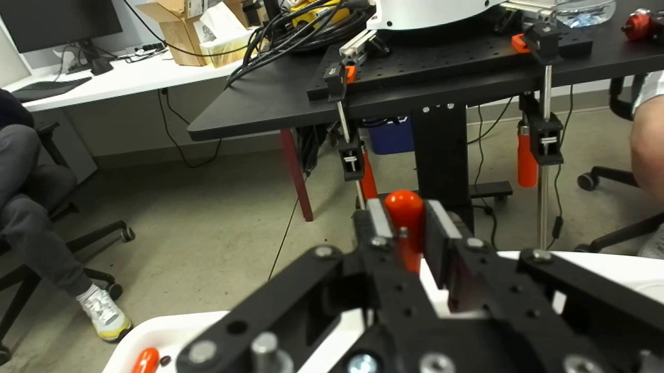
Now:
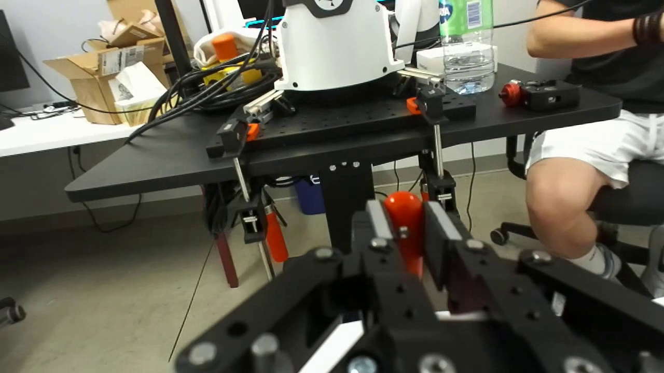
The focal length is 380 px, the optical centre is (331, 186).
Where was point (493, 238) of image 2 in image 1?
[580, 183]
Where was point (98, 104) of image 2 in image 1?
[185, 47]
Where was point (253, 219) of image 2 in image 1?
[353, 159]
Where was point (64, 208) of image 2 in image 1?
[157, 145]
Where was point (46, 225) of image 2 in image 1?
[143, 159]
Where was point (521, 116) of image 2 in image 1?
[646, 52]
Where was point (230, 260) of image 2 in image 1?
[305, 197]
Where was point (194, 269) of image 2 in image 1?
[272, 204]
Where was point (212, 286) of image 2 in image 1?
[290, 219]
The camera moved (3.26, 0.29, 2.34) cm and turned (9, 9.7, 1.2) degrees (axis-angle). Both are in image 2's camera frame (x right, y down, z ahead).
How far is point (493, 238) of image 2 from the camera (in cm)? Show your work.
Match in image 1: (580, 183)
Lens distortion: small
Without the rotation = (580, 183) rotated by (-9, -9.7, -1.2) degrees = (499, 237)
Shift in x = 499 - 493 = 6 px, too small to triangulate
Depth ≈ 153.5 cm
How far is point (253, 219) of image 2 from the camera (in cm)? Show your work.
Match in image 1: (353, 159)
Lens distortion: small
Without the rotation = (353, 159) rotated by (-9, -9.7, -1.2) degrees = (288, 219)
Shift in x = 288 - 253 = 35 px
Pixels from centre = 288 - 331 = -43 px
Depth = (focal length × move right - pixels from centre × move ahead) / shift = (380 × 3.26 - (-43) × 2.34) / 35 = (1238.8 - (-100.62)) / 35 = 1339.42 / 35 = 38.3 cm
